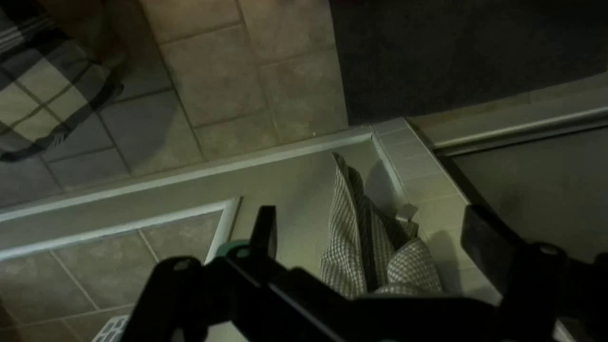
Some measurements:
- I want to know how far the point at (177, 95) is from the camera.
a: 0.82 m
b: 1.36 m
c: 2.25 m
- b
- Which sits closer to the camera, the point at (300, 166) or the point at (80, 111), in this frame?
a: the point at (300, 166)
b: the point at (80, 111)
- b
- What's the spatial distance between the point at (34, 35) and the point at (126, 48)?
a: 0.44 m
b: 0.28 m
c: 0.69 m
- a
